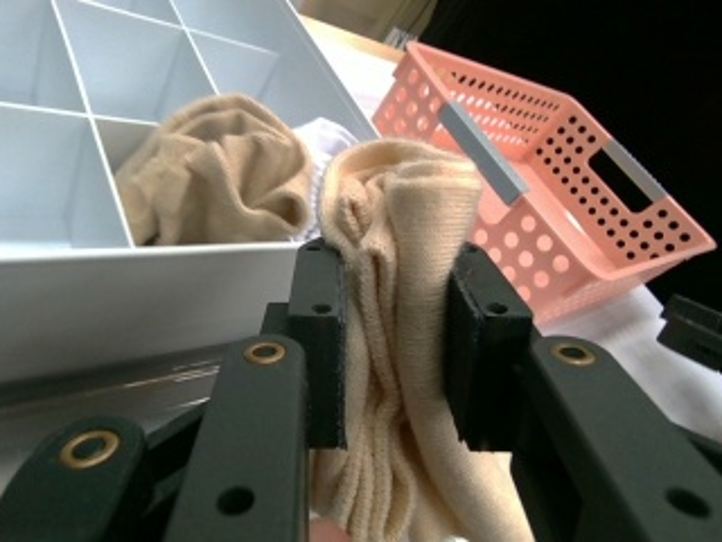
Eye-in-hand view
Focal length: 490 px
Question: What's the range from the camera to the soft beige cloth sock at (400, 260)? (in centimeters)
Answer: 9.2 cm

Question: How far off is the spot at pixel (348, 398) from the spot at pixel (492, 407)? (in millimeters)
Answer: 28 mm

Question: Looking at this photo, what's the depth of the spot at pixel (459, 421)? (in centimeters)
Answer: 8.6 cm

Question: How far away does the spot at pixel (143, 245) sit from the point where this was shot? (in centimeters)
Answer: 17.0 cm

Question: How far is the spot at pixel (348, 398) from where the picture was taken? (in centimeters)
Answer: 9.6 cm

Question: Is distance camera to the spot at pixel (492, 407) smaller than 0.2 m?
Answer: Yes

